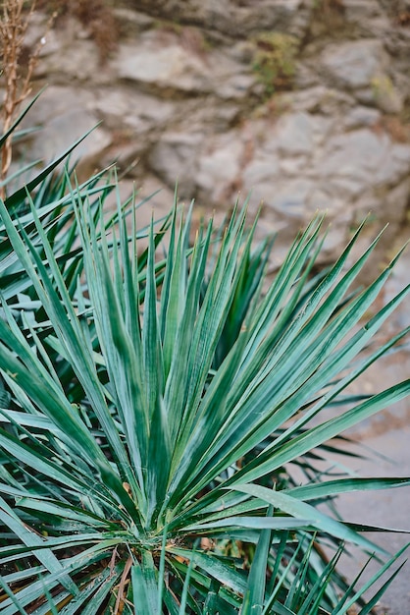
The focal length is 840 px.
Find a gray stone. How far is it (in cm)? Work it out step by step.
Position in the image: (162, 67)
Endpoints: (117, 57), (208, 76)
Size in pixels = √((208 − 117)² + (76 − 57)²) = 93 px
Physical size ≈ 34.7 cm
Distance from the camera = focal length × physical size ÷ size in pixels = 840 × 34.7 ÷ 93 = 313.4 cm
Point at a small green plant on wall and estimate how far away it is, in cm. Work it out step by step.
Position in the image: (275, 60)
Endpoints: (271, 95), (276, 32)
Size in pixels = √((276 − 271)² + (95 − 32)²) = 63 px
Physical size ≈ 24.2 cm
Distance from the camera = focal length × physical size ÷ size in pixels = 840 × 24.2 ÷ 63 = 322.7 cm
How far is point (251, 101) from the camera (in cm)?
326.9
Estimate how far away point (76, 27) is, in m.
3.067
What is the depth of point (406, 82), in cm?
335.3
